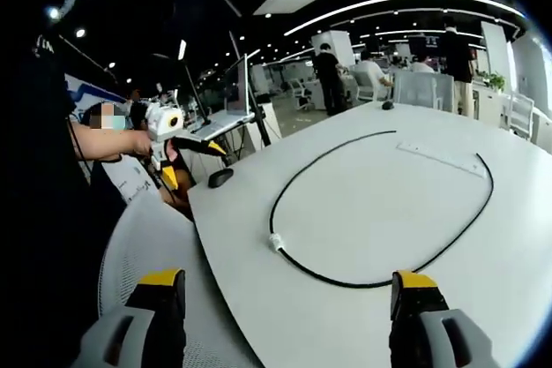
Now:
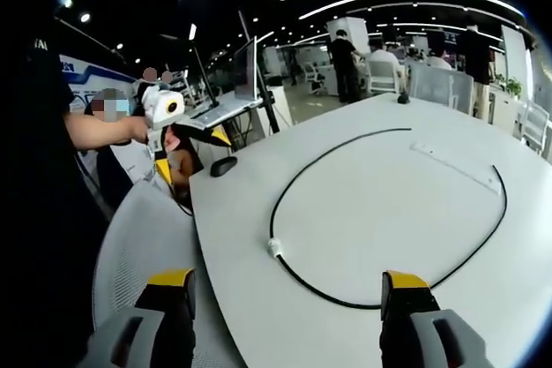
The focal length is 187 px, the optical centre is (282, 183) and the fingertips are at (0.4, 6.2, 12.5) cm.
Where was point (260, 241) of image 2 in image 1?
[261, 238]
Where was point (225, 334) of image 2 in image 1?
[233, 326]
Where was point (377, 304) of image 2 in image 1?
[377, 282]
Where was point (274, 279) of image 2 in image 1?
[277, 270]
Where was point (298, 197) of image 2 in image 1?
[294, 198]
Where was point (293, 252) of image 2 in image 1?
[294, 246]
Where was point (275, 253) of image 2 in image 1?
[277, 246]
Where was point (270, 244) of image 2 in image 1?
[271, 239]
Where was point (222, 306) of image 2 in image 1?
[228, 299]
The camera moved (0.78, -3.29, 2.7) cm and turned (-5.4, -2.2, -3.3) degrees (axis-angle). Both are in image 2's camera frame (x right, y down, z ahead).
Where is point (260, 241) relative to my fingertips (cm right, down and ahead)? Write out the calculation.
In image 1: (261, 238)
Lens distortion: small
Without the rotation = (261, 238) rotated by (5.4, 2.2, 3.3) degrees = (266, 218)
Shift in y = 218 - 241 = -23 px
Pixels from centre = 218 - 183 = 35 px
Depth = (focal length * move down - pixels from centre * move ahead) / shift = (187 * (-3.29) - 35 * 2.7) / (-23) = (-615.23 - 94.5) / (-23) = -709.73 / (-23) = 30.9 cm
Right of the camera ≈ -3.7 cm
Down from the camera ≈ 10.0 cm
From the fingertips = (right, down, depth) - fingertips = (-3.7, 10.0, 30.9) - (0.4, 6.2, 12.5) = (-4.1, 3.8, 18.4) cm
Between the fingers? no
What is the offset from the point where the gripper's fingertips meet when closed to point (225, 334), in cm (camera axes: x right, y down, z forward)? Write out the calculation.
In image 1: (233, 326)
Lens distortion: too large to triangulate
Depth ≈ 19.6 cm
Right of the camera ≈ -8.3 cm
Down from the camera ≈ 21.8 cm
From the fingertips = (right, down, depth) - fingertips = (-8.3, 21.8, 19.6) - (0.4, 6.2, 12.5) = (-8.7, 15.6, 7.1) cm
Between the fingers? no
